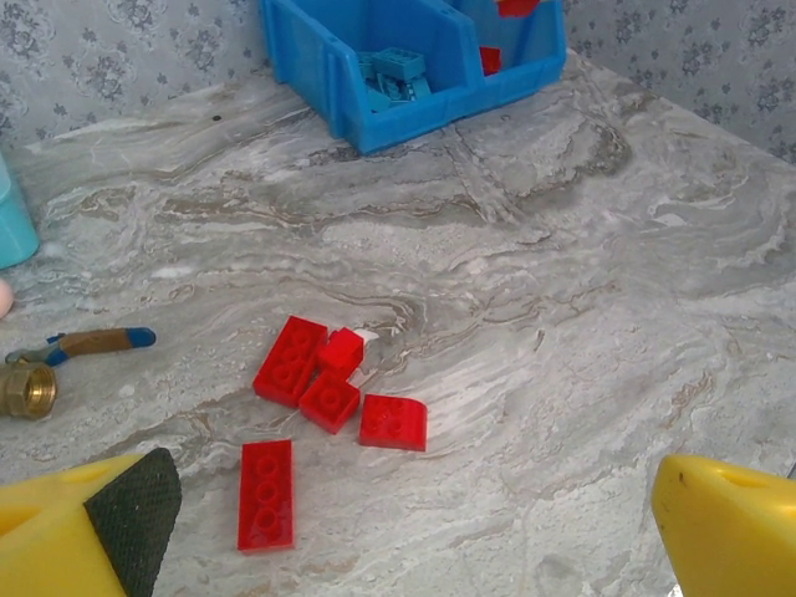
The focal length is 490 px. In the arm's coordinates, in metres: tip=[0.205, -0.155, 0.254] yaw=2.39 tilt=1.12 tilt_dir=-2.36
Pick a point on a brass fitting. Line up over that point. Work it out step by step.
Brass fitting: pixel (29, 391)
Spot straight below the gripper: below the picture
Offset right in the picture ≈ -0.242 m
Offset up in the picture ≈ 0.121 m
Picture right, in the arm's axes = (cos(yaw), sin(yaw)) = (cos(2.39), sin(2.39)) = (-0.731, 0.683)
Picture up, in the arm's axes = (-sin(yaw), cos(yaw)) = (-0.683, -0.731)
Move = offset right × picture right + offset up × picture up = -0.242 × (-0.731, 0.683) + 0.121 × (-0.683, -0.731) = (0.094, -0.254) m
Target = tip + move = (0.205, -0.155) + (0.094, -0.254) = (0.299, -0.409) m
Distance to move = √(0.094² + (-0.254)²) = 0.271 m
Lined up before moving (within 0.02 m)? 0.271 ≥ 0.02, so no
